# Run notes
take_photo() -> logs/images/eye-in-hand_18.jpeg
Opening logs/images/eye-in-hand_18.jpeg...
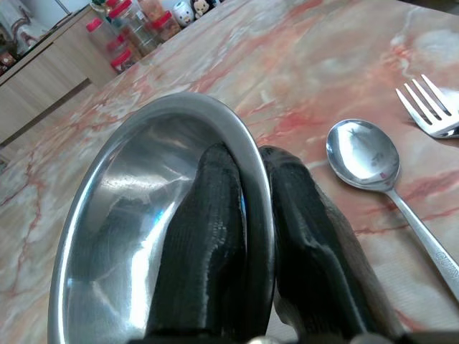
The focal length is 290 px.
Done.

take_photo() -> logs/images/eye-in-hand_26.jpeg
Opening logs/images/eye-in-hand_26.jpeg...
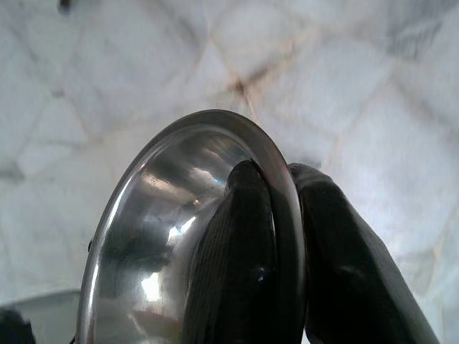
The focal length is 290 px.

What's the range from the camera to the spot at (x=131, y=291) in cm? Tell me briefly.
Somewhere near 14.7 cm.
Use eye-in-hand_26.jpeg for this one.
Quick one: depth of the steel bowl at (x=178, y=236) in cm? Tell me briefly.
About 15.6 cm.
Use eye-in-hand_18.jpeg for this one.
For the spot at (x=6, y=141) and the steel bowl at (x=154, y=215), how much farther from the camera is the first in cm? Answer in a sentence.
The spot at (x=6, y=141) is farther by 104.6 cm.
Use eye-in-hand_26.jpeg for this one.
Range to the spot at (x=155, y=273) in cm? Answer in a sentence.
It's 15.2 cm away.
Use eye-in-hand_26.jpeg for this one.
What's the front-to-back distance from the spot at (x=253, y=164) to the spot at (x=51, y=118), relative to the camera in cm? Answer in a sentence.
It's 70.8 cm deeper.
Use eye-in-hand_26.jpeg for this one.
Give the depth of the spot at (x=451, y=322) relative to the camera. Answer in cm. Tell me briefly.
Estimated at 60.9 cm.
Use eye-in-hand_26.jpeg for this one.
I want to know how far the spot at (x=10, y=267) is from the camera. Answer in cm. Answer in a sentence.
The spot at (x=10, y=267) sits about 77.4 cm away.
